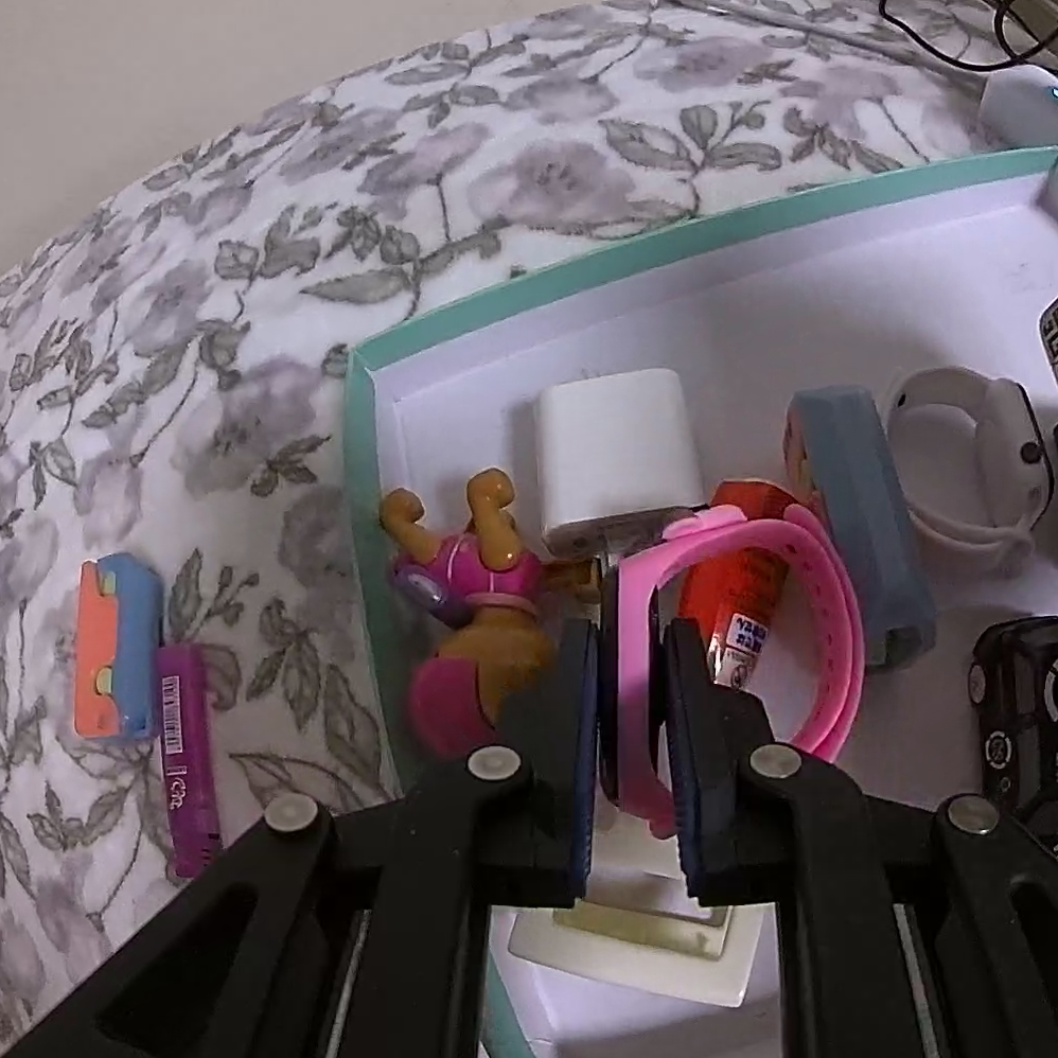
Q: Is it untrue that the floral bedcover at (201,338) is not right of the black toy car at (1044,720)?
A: no
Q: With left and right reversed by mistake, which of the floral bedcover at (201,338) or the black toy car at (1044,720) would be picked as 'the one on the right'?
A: the floral bedcover
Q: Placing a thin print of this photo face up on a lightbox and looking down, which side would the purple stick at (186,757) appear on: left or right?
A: left
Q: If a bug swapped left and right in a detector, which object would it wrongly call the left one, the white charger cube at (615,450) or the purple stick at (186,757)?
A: the white charger cube
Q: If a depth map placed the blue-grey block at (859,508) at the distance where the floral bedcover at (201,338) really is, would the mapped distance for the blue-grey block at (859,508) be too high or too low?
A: too high
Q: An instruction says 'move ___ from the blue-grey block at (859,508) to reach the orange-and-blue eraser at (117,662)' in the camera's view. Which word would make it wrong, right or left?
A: right
